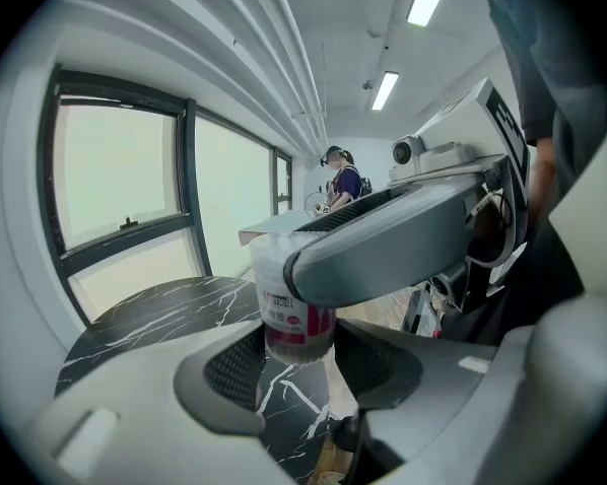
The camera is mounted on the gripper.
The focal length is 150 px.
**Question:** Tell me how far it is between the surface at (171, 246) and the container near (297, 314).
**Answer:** 1239 millimetres.

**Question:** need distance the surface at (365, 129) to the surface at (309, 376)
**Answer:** 4952 millimetres.

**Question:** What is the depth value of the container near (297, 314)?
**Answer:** 70 millimetres.

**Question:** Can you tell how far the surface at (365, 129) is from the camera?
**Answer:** 3485 millimetres.

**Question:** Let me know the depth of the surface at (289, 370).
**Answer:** 272 millimetres.

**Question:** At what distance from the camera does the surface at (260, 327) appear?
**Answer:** 78 millimetres.

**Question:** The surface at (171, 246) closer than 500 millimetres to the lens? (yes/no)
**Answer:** No.

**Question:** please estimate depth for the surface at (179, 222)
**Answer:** 895 millimetres.

